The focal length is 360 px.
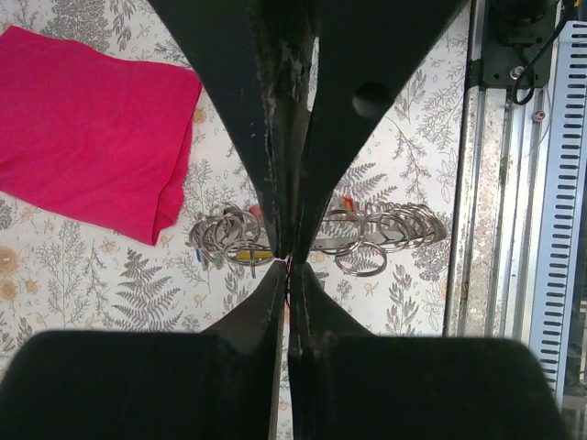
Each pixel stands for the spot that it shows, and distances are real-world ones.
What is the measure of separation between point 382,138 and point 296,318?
14.46 inches

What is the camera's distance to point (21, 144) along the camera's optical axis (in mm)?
468

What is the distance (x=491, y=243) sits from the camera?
40.5 cm

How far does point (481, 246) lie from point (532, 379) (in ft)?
1.382

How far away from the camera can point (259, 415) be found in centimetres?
6.0

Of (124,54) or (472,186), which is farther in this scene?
(124,54)

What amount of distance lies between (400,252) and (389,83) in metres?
0.376

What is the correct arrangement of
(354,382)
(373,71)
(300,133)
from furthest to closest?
(300,133)
(373,71)
(354,382)

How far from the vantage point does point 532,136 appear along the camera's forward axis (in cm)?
39.6

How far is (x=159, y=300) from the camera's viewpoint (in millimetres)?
464

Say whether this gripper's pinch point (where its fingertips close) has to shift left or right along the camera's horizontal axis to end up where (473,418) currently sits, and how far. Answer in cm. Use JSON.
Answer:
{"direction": "right", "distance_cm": 1.8}

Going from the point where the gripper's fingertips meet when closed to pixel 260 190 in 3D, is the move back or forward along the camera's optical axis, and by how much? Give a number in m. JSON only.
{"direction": "back", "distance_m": 0.048}

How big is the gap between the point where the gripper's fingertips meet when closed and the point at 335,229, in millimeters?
285

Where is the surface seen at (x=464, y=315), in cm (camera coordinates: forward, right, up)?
(41.1, 19.6, -10.6)

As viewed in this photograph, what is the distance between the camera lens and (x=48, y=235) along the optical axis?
0.485 metres

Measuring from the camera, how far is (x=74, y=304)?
1.581 ft

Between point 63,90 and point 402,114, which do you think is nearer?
point 402,114

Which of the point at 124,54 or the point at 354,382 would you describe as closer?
the point at 354,382

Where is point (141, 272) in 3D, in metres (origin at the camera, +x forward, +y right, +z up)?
(0.466, -0.202, -0.063)

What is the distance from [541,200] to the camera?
39.6 centimetres

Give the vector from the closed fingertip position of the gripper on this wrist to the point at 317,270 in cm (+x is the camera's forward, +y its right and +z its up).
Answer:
(28.4, 3.0, -3.7)

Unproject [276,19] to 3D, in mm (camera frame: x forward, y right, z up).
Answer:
(62, -3, 36)

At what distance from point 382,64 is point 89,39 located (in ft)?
1.793

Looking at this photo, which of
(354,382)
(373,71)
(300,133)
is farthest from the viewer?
(300,133)

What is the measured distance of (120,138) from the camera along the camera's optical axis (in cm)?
44.6

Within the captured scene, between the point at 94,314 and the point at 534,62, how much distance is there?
2.013 ft

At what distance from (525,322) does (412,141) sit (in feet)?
0.797
